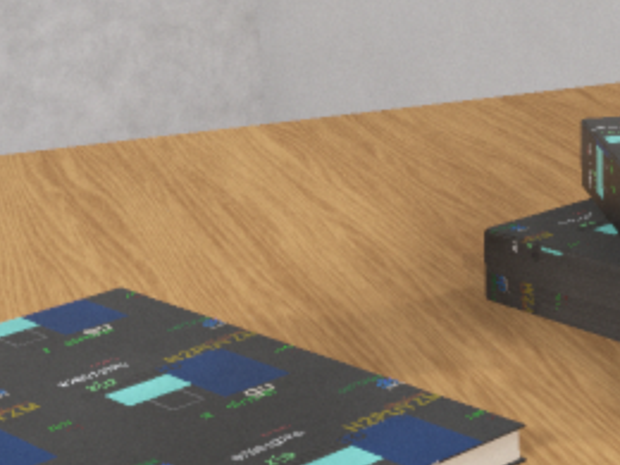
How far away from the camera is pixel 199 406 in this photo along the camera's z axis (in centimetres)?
68.9

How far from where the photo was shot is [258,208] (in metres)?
1.005

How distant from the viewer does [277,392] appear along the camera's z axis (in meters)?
0.699

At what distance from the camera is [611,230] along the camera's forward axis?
0.811 meters
